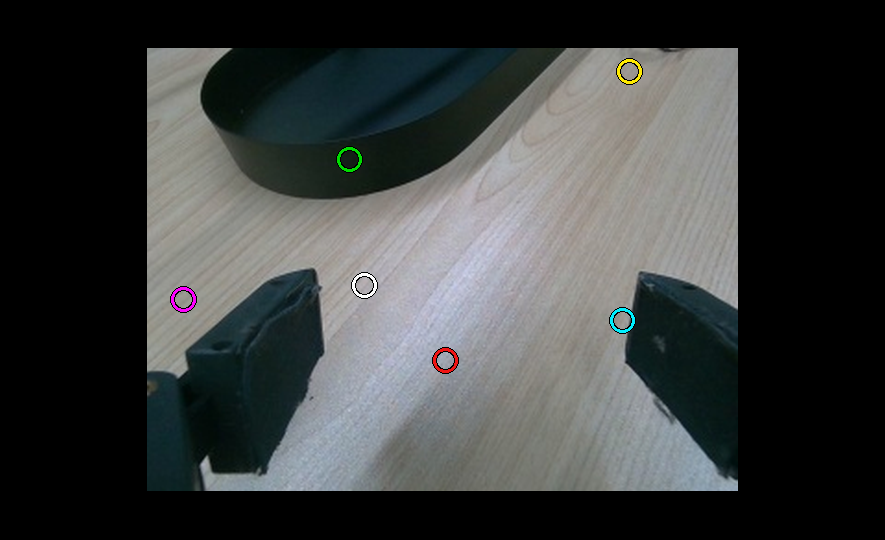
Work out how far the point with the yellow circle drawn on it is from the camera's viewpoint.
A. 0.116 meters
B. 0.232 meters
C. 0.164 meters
B. 0.232 meters
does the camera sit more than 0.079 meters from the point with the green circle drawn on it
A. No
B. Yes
B. Yes
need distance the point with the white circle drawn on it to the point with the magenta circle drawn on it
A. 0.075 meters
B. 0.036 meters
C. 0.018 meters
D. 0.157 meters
A. 0.075 meters
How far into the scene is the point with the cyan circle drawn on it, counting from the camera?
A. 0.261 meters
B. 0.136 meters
B. 0.136 meters
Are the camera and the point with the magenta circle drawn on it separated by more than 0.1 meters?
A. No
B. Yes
B. Yes
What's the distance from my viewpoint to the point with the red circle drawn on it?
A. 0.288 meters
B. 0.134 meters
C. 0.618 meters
B. 0.134 meters
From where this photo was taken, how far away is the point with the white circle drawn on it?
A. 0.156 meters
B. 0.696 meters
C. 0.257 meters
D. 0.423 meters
A. 0.156 meters
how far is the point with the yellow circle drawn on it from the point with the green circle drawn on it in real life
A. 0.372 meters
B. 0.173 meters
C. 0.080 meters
B. 0.173 meters
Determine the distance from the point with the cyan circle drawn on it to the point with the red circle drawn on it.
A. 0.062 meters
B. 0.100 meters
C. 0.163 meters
A. 0.062 meters
